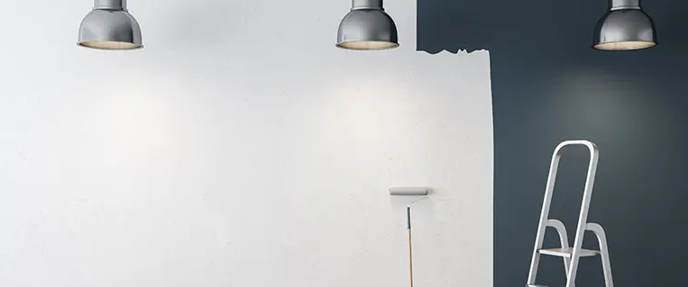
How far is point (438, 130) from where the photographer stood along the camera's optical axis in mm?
4958

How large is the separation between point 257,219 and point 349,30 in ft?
4.00

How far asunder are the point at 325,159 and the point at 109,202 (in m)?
1.21

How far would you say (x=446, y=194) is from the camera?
4953 mm

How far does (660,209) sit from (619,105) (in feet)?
2.04

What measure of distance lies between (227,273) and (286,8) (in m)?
1.50

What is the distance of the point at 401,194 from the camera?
195 inches

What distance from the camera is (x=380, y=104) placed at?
497 centimetres

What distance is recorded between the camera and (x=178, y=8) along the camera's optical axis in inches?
197

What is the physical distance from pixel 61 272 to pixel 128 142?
0.81 metres

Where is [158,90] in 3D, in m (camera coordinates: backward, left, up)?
(-4.99, 1.02, 0.29)

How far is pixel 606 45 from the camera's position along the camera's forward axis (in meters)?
4.57

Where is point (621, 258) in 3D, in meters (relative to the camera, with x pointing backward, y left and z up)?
(-4.92, -1.54, -0.64)

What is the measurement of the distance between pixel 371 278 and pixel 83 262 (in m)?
1.59

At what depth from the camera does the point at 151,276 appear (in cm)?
500

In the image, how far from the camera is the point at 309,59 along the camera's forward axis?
196 inches

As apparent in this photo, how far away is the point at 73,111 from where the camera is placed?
500 cm

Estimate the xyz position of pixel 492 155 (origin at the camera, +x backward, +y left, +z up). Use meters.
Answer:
(-4.94, -0.82, -0.07)
